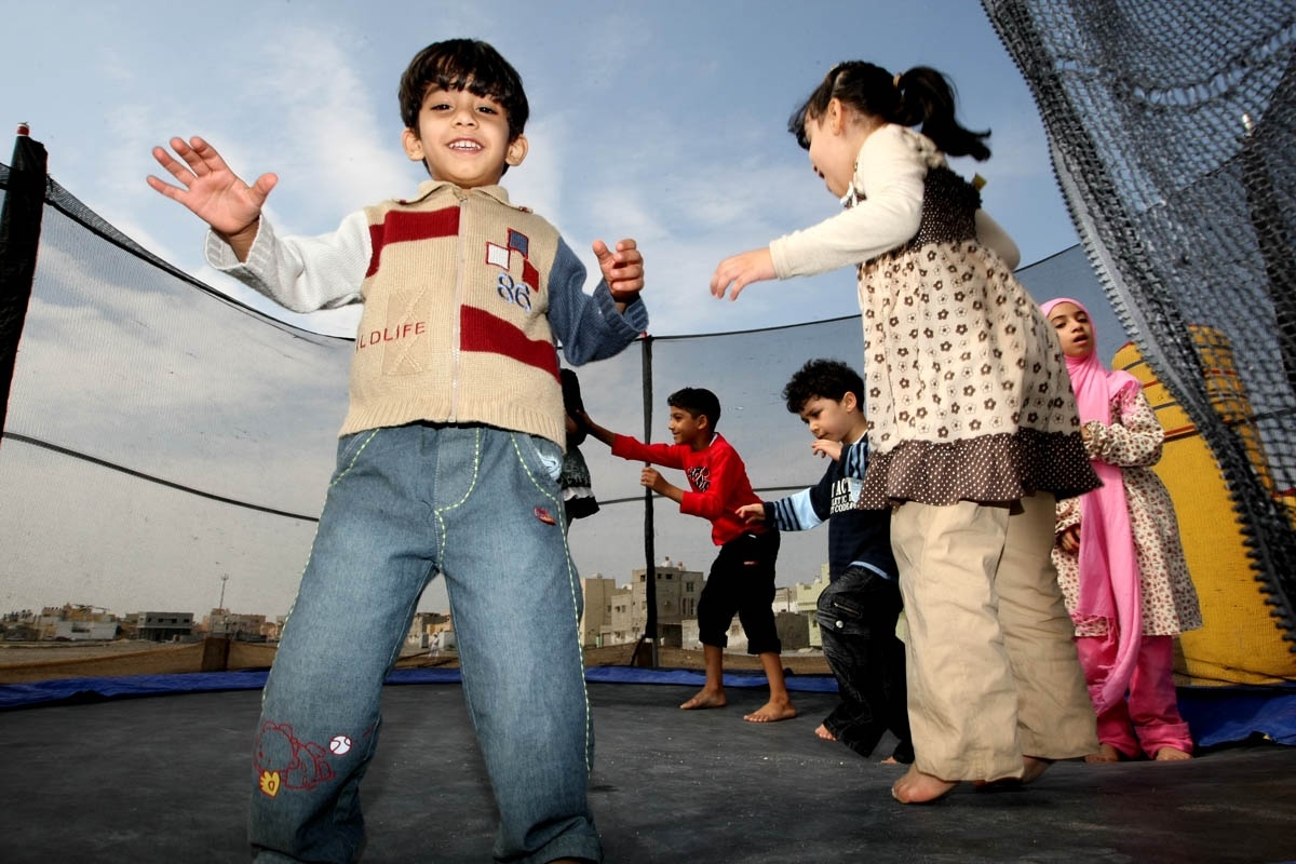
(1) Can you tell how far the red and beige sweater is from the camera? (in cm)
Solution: 162 cm.
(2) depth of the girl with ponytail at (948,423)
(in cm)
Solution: 196 cm.
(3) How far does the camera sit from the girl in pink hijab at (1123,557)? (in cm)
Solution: 270 cm.
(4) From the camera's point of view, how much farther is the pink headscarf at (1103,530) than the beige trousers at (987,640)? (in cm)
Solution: 90 cm.
